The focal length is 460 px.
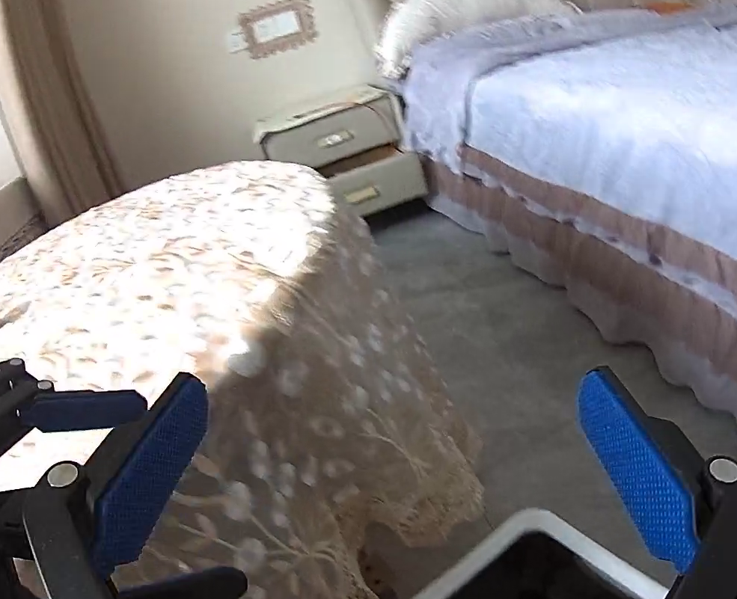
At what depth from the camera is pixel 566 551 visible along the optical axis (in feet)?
1.089

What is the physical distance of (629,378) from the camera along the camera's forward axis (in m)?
0.756

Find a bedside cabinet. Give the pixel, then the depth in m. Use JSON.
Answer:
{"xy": [343, 148], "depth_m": 1.431}

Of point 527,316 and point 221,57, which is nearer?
point 527,316

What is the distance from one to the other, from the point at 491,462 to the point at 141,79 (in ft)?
5.480

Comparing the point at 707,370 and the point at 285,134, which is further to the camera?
the point at 285,134

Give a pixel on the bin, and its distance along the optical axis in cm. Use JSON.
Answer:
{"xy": [532, 525], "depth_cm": 35.0}

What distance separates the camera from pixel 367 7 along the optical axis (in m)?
1.412

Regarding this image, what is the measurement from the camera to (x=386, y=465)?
342mm

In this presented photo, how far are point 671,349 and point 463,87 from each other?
777 millimetres

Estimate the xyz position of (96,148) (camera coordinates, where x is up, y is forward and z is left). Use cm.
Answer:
(50.8, 136.9, 98.2)

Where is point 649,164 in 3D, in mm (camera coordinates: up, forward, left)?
(189, 562, -410)

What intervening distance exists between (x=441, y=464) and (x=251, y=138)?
62.25 inches

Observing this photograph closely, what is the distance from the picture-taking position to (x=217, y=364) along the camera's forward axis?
9.63 inches

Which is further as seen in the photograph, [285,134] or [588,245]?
[285,134]

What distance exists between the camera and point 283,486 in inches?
11.25

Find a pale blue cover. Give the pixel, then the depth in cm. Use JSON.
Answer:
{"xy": [730, 148], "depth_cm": 41.9}

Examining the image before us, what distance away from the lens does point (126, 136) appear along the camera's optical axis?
59.42 inches

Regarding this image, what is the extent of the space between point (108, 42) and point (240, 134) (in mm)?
664

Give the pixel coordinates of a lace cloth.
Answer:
(185,284)

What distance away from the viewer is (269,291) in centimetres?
29.7
